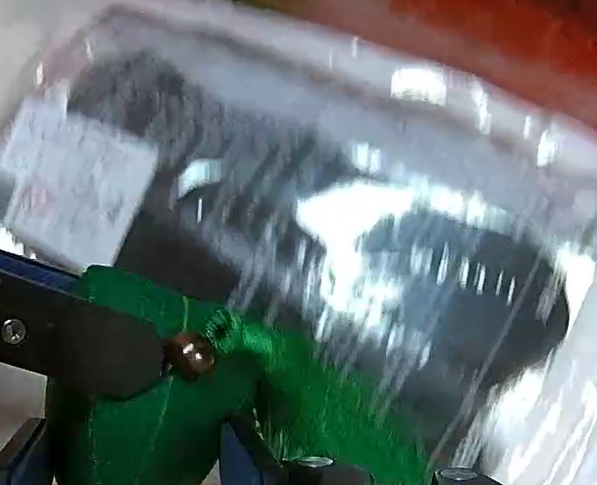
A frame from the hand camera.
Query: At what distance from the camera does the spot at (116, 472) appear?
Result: ~13.6 cm
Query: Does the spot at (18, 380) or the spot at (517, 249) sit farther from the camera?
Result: the spot at (18, 380)
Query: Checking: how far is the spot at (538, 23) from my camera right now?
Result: ~19.5 cm
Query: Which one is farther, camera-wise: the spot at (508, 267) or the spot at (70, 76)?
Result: the spot at (70, 76)
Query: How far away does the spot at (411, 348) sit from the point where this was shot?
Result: ~19.1 cm
